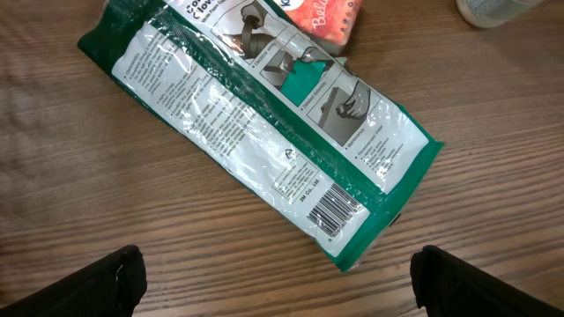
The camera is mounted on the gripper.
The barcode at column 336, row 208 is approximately 35 mm in width.
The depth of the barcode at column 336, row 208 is 231 mm.
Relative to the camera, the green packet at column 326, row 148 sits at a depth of 224 mm.
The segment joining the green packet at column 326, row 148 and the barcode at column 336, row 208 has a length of 49 mm.
